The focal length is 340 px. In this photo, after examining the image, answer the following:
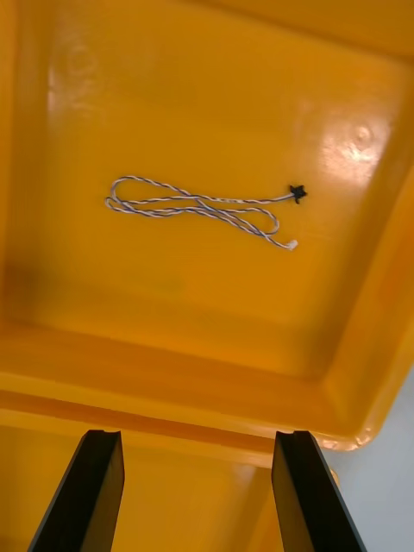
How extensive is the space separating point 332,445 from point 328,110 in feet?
0.851

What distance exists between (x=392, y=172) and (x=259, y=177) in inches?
4.13

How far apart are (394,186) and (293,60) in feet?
0.406

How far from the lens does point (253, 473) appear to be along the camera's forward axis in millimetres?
360

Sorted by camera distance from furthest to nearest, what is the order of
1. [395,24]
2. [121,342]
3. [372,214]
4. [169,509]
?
[169,509] > [121,342] > [372,214] > [395,24]

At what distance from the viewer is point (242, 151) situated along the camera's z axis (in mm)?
259

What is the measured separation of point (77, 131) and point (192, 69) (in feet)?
0.314

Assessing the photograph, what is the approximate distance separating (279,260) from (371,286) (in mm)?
83

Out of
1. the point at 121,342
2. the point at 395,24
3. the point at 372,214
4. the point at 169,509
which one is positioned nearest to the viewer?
the point at 395,24

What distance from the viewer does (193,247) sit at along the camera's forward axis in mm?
282

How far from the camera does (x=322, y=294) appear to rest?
29.7 centimetres

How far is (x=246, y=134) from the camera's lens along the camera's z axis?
255 millimetres

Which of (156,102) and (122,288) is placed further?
(122,288)

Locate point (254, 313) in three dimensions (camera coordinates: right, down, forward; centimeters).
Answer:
(4.8, 3.3, 30.2)

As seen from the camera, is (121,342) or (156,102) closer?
(156,102)

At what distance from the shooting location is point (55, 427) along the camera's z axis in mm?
258

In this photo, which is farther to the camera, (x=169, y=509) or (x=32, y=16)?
(x=169, y=509)

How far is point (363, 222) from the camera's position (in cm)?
27.8

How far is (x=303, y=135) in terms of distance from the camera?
256 mm

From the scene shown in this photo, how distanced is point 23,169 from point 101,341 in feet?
0.512

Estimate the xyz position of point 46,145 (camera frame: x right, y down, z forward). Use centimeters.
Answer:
(-11.6, -9.9, 25.6)

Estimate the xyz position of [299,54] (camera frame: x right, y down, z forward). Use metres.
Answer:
(0.071, -0.156, 0.238)

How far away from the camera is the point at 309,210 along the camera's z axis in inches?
10.79
